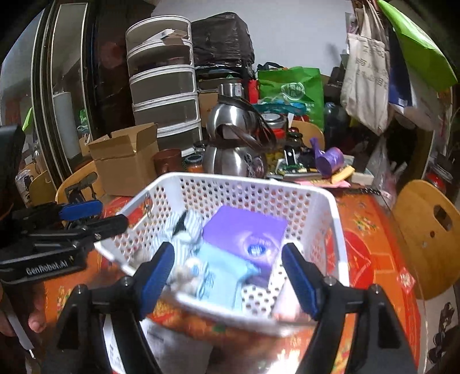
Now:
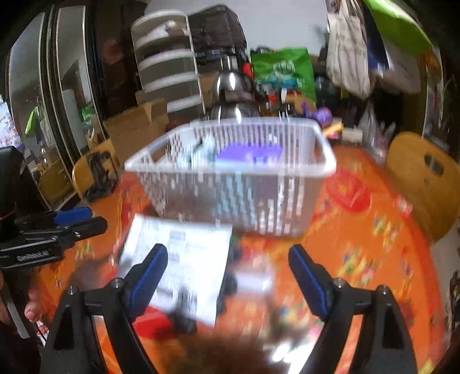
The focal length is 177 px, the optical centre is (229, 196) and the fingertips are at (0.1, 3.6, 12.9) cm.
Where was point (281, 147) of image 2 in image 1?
[284, 218]
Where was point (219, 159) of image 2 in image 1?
[206, 239]
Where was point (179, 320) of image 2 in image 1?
out of view
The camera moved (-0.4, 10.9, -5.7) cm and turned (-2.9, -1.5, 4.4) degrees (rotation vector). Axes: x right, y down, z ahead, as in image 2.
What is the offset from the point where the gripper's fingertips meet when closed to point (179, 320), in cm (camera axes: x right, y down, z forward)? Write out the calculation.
In image 1: out of view, so can't triangulate
Estimated depth ~ 15.7 cm
Right of the camera ~ -5.6 cm
Down from the camera ~ 13.9 cm
From the fingertips = (right, down, depth) - fingertips = (-5.6, 13.9, 15.7) - (0.1, 3.6, 12.9) = (-5.7, 10.3, 2.8) cm
Between the fingers? no
